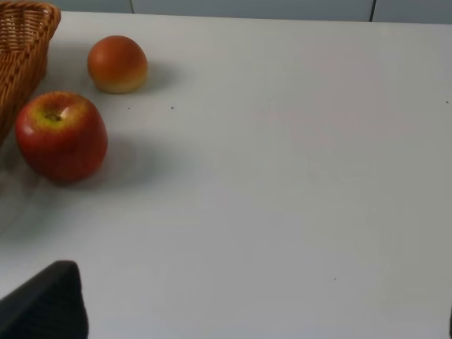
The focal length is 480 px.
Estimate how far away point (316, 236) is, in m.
0.434
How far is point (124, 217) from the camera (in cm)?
44.4
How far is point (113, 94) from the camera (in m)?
0.570
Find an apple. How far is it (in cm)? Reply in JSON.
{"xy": [60, 126], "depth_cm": 43.4}
